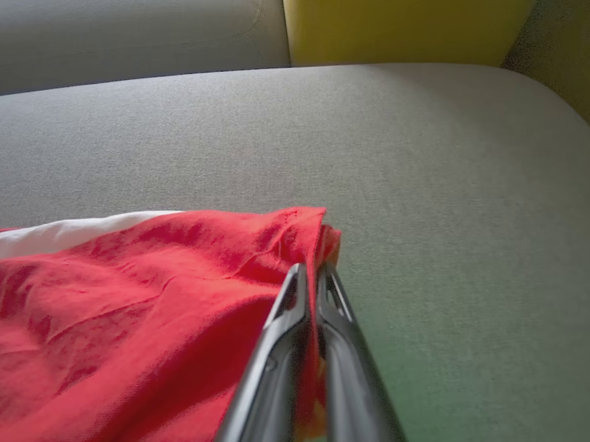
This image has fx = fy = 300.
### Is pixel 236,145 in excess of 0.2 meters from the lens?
yes

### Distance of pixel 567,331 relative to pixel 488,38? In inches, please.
15.1 inches or so.

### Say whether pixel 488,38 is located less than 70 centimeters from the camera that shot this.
yes

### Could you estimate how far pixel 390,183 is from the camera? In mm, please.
238 millimeters, roughly.

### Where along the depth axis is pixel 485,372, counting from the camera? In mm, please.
That's 159 millimeters.

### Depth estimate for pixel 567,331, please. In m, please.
The camera is 0.166 meters from pixel 567,331.

